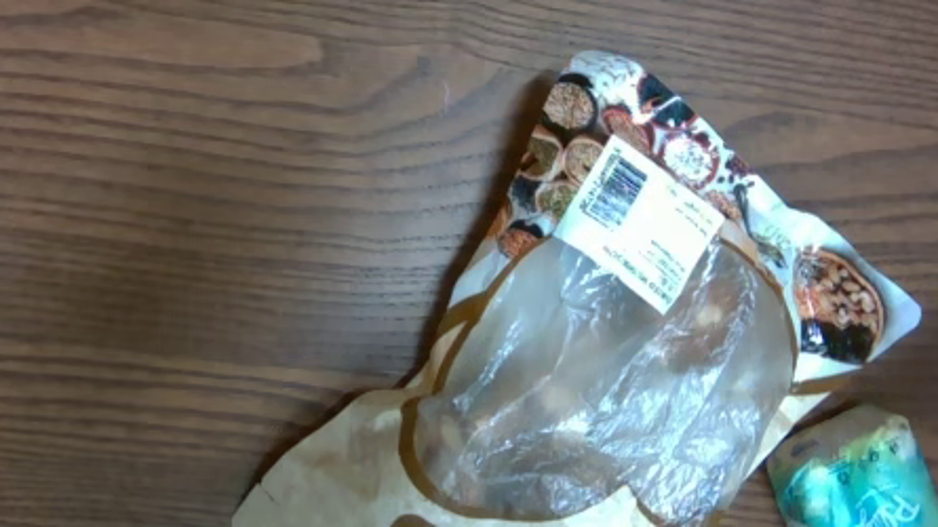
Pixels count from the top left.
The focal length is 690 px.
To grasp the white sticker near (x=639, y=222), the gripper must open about 4.4 cm.
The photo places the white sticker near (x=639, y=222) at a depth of 21.6 cm.
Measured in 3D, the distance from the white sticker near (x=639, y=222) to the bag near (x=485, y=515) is 10.6 cm.
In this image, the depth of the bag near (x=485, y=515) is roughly 22.2 cm.
